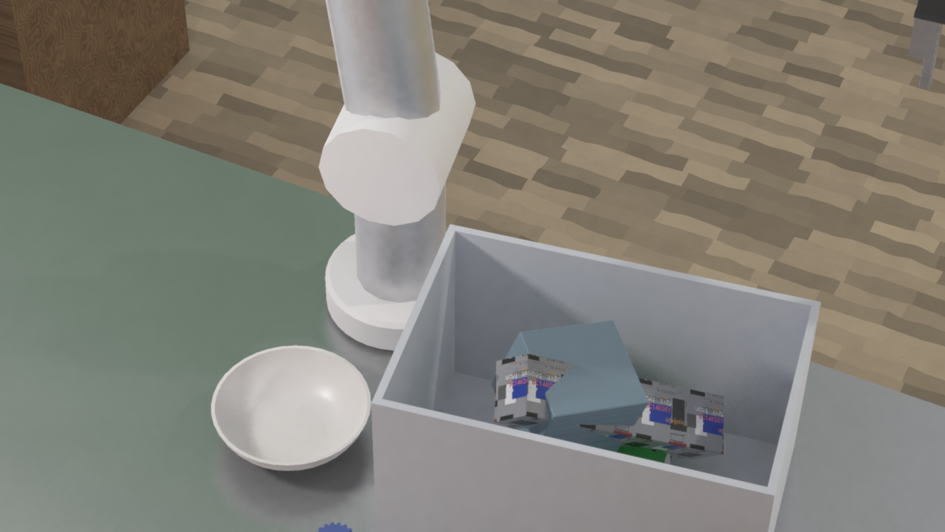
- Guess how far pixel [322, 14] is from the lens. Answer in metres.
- roughly 3.45 m
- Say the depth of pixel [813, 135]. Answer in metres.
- roughly 3.24 m
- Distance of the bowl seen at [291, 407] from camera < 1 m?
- no
